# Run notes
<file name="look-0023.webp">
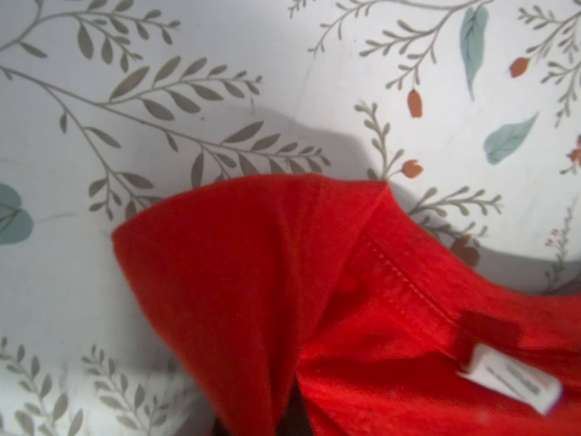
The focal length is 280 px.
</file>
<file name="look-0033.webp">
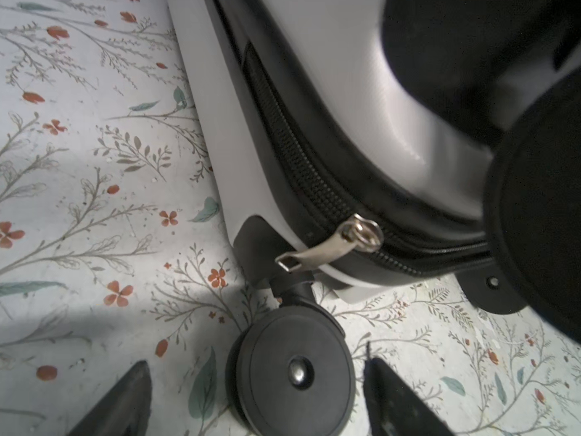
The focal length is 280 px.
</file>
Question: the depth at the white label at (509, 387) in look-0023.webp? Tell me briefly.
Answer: Maybe 0.103 m.

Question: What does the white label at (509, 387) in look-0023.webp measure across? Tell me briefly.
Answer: roughly 0.013 m

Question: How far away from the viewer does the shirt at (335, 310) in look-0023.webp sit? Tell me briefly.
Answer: About 0.103 m.

